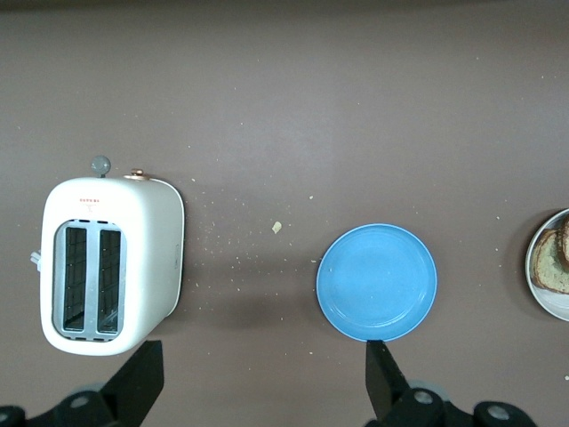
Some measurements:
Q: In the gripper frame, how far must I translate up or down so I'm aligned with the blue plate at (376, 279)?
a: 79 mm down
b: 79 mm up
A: a
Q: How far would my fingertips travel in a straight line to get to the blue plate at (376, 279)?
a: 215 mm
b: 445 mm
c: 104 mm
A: b
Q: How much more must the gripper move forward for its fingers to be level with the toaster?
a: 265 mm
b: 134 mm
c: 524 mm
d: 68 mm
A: a
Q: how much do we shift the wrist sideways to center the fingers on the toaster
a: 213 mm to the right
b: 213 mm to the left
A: b
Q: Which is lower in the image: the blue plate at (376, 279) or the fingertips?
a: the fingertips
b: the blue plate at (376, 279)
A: a
